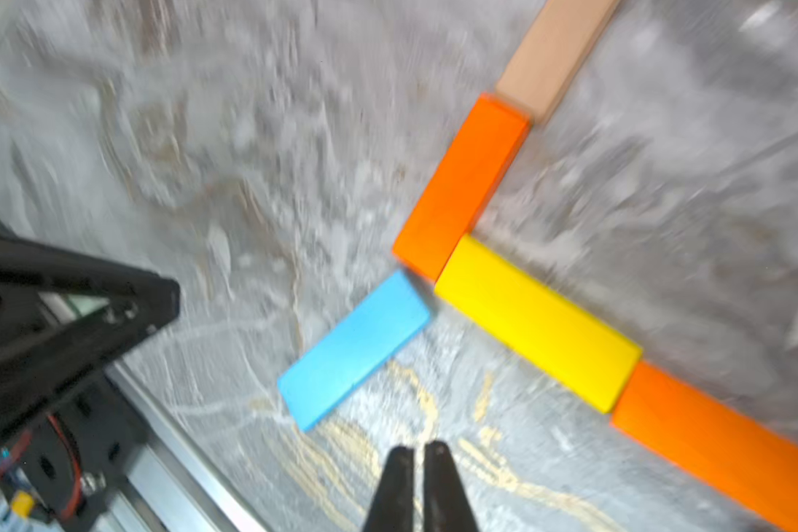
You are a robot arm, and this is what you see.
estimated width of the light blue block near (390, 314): 0.028m.
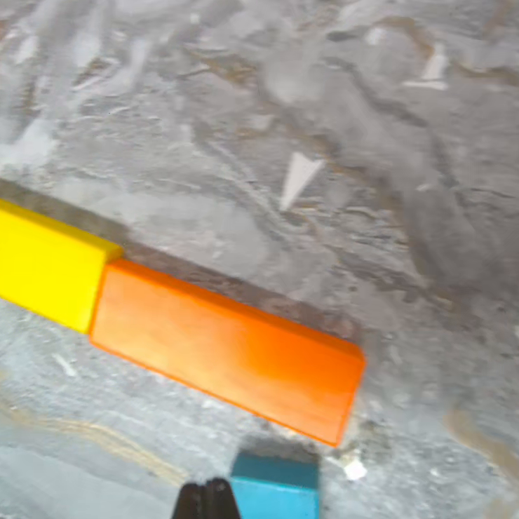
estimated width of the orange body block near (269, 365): 0.030m.
